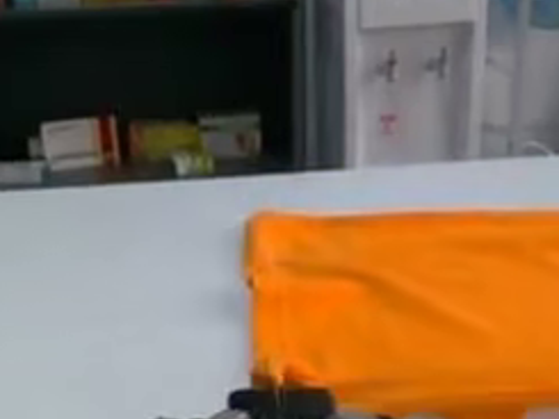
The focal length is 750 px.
**What's the camera depth reading for the surface at (74, 80) in centimeters? Round it. Say it as you would aloud.**
one hundred eighty-one centimetres

**What's the camera depth reading for the surface at (361, 212) in centimeters? Round it. Say it as you would aloud.**
fifty-four centimetres

**What's the camera depth reading for the surface at (122, 203) in centimeters? Round it. Say it as you would aloud.**
fifty-seven centimetres

**What's the camera depth reading for the surface at (450, 335) in centimeters? Round it. Say it as you would aloud.**
thirty-eight centimetres

**What's the camera depth reading for the surface at (368, 240) in centimeters? Round it. Say it as you would aloud.**
forty-nine centimetres

**What's the camera depth reading for the surface at (457, 237) in centimeters? Round it. Say it as you would aloud.**
forty-nine centimetres

